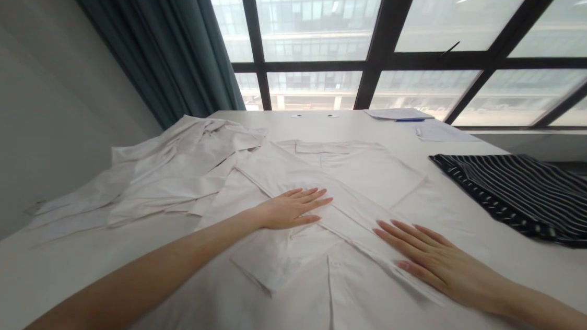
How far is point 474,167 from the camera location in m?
0.422

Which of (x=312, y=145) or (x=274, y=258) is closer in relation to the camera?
(x=274, y=258)

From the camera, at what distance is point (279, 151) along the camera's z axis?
1.801 feet

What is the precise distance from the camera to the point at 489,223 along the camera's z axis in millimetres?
290

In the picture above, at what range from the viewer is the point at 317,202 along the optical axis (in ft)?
1.108

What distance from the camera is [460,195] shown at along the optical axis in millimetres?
355

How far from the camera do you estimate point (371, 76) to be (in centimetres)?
121.8

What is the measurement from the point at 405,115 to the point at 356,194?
0.796 m

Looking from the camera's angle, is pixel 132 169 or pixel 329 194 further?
pixel 132 169

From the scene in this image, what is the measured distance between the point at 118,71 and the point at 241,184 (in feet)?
4.325

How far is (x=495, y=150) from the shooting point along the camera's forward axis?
0.500 m

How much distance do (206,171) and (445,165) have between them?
0.645 m

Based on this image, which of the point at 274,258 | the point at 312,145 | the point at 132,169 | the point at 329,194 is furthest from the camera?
the point at 312,145

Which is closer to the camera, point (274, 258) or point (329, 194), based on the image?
point (274, 258)

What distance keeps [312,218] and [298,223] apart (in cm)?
2.8

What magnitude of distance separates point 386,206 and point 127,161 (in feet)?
2.164

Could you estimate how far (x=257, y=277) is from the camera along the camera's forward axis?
0.719ft

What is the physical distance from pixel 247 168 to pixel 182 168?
0.157m

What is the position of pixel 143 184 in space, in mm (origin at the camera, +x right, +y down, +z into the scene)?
(-323, 56, 357)

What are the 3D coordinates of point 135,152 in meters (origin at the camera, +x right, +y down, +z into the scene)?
(-0.451, -0.046, 0.481)

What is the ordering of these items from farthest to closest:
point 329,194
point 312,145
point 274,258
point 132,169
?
1. point 312,145
2. point 132,169
3. point 329,194
4. point 274,258

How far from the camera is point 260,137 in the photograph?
0.621m

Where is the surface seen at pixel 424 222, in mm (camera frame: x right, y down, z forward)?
(248, 145, 294)
